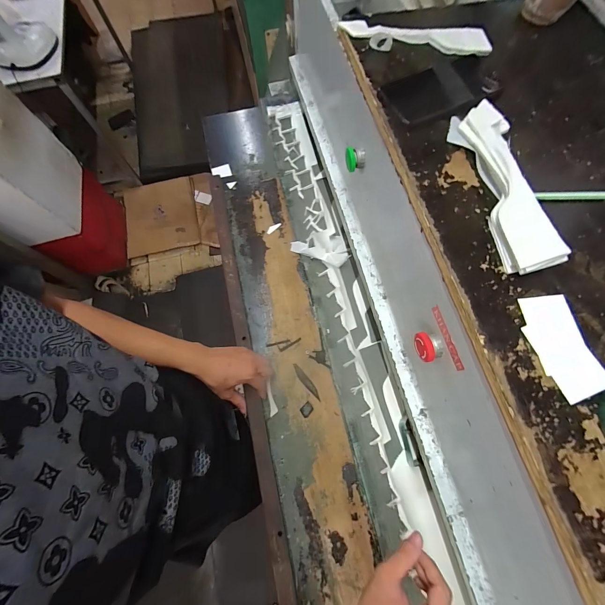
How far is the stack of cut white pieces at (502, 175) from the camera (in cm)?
31.3
